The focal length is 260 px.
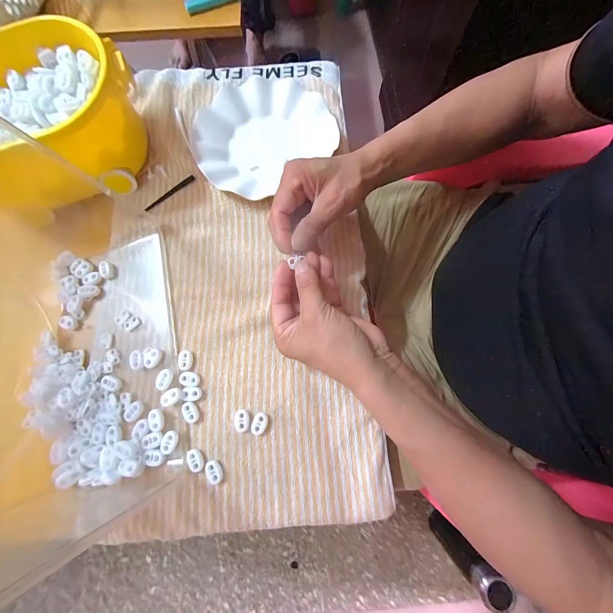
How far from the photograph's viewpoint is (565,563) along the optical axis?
0.182 m

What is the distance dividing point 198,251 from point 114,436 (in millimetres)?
224

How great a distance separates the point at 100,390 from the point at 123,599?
2.678 feet

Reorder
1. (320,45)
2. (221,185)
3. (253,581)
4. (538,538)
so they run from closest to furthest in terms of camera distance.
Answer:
(538,538)
(221,185)
(253,581)
(320,45)

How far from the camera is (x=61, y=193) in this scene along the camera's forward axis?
0.330 meters

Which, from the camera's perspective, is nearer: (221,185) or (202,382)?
(202,382)

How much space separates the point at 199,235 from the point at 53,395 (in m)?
0.234

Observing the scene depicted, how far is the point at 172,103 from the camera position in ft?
1.240

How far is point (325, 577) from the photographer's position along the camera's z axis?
2.112 ft

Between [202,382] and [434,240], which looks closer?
[202,382]

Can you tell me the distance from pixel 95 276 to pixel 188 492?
26.8cm

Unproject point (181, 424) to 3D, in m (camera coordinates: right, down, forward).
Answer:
(-0.135, 0.128, 0.285)

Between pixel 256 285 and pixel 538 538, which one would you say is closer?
pixel 538 538

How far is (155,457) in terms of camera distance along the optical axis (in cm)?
26.9

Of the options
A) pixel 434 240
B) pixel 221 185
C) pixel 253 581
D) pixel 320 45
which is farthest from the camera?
pixel 320 45

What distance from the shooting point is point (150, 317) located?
1.024ft

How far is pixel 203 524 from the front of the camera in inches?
10.42

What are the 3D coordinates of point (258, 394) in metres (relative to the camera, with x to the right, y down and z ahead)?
(-0.053, 0.097, 0.290)

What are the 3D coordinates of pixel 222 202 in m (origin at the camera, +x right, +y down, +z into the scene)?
(-0.111, -0.137, 0.347)

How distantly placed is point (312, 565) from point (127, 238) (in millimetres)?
853

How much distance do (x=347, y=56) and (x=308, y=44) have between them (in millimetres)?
195

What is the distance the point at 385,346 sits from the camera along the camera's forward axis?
23.6 cm

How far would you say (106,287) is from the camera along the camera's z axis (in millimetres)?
325
